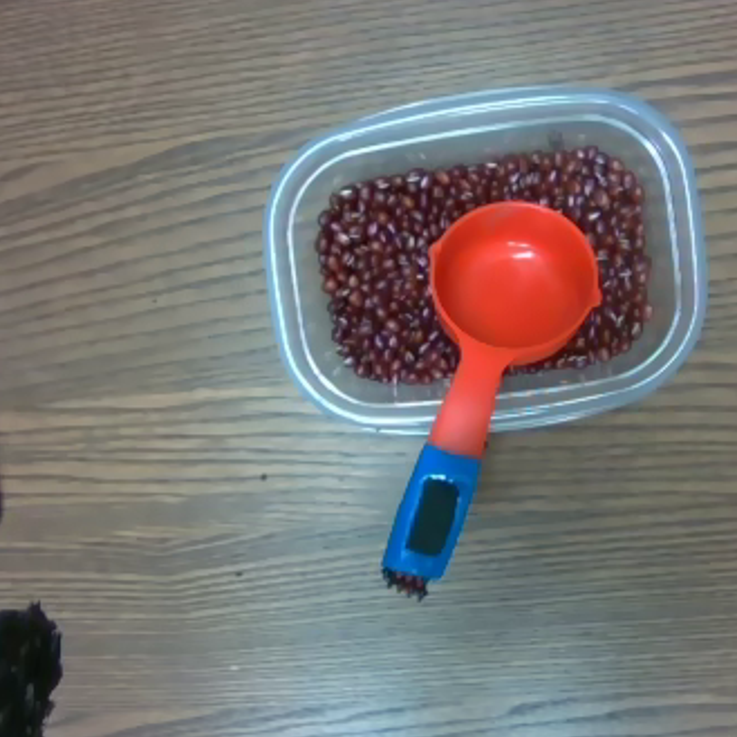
Q: Find: distance between gripper tips and the bowl at <471, 128>. Tell me briefly.
A: About 9 inches straight-line.
Q: In image terms, is the scoop left of the end effector?
A: no
Q: How far off is the blue handle from the hand's fingertips? Tell me briefly.
A: Something like 6 inches.
Q: Where along the depth axis is the scoop, counting from the camera? Tell me briefly.
A: 11 inches, roughly.
